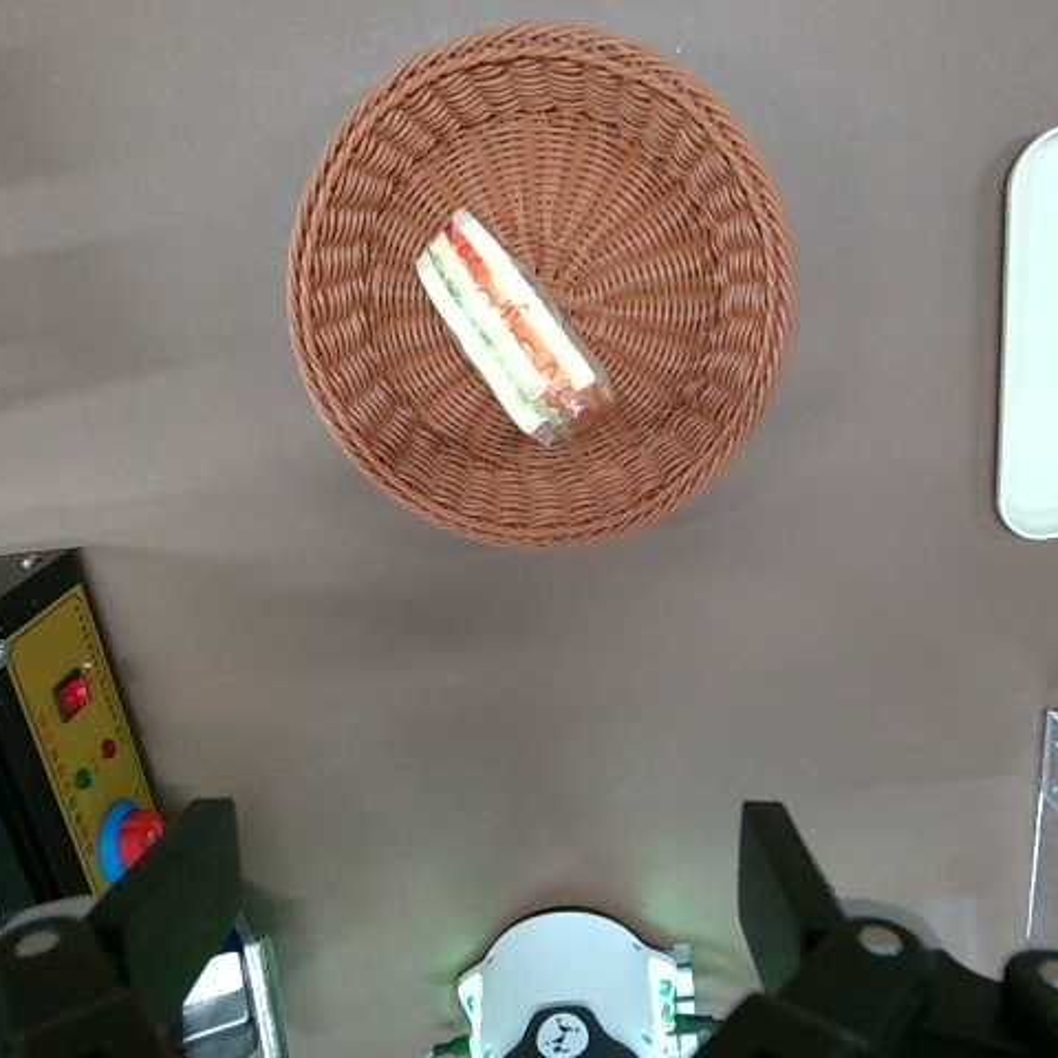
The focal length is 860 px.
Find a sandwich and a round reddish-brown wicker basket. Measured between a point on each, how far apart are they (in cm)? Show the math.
Sandwich: at (510, 329), depth ≈ 46.2 cm
Round reddish-brown wicker basket: at (688, 422), depth ≈ 54.7 cm
Difference in the image plane ≈ 11.6 cm
Depth difference = 54.7 − 46.2 = 8.5 cm
Distance = √(difference in the image plane² + depth difference²) = √(11.6² + 8.5²) = 14.4 cm
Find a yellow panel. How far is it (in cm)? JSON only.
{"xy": [69, 706], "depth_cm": 56.4}
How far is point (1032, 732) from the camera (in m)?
0.662
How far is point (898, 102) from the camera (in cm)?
50.8
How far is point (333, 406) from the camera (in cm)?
51.5
